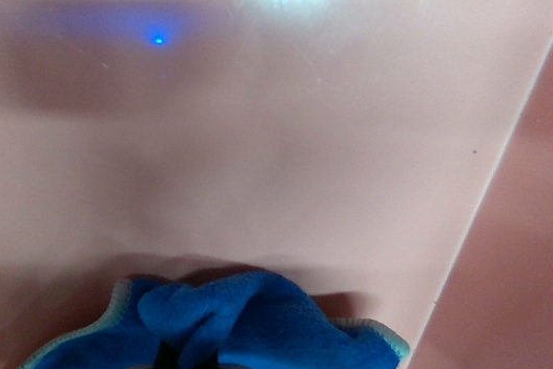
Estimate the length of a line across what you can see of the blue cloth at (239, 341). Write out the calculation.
True size ≈ 12.9 cm
Opposite edges: (41, 349), (396, 335)
Size in pixels = √((396 - 41)² + (349 - 335)²) = 355 px
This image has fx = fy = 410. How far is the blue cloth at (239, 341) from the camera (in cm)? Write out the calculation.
Distance = focal length × true size / size in pixels = 410 × 12.9 / 355 = 14.9 cm
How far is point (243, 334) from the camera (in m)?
0.14
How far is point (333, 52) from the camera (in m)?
0.13
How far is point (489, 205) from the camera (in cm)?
15.1
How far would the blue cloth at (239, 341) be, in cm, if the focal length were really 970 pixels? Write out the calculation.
Distance = focal length × true size / size in pixels = 970 × 12.9 / 355 = 35.2 cm
